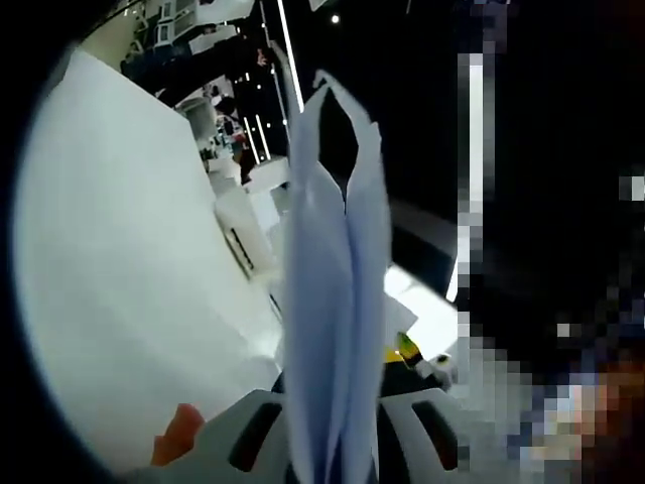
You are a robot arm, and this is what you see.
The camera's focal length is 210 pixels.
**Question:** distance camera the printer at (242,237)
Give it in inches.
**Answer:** 32.5 in

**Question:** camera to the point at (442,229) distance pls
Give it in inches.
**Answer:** 98.8 in

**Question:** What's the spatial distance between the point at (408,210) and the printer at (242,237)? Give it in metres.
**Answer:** 2.512 m

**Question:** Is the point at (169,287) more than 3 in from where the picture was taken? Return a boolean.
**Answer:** true

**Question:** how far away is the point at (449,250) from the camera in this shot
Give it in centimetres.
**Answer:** 252.7 cm

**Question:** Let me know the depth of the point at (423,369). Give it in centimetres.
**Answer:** 30.1 cm

